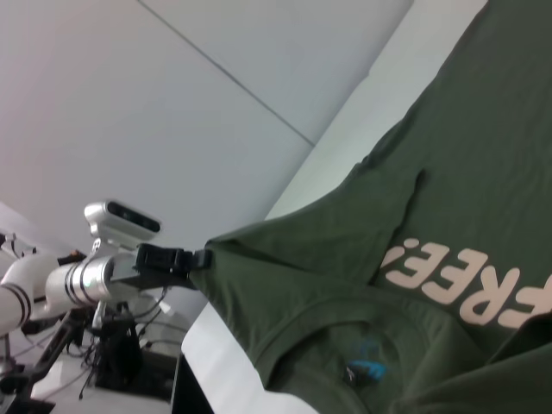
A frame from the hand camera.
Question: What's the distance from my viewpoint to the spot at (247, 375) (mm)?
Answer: 619 millimeters

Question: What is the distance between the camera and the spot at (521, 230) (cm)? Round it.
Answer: 39 centimeters

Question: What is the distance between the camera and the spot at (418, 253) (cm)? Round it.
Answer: 48 centimeters

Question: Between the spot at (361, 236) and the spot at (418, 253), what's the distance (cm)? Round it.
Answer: 8 centimeters

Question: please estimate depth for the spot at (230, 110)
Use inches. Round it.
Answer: 37 inches

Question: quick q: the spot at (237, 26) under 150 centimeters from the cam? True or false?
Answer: True

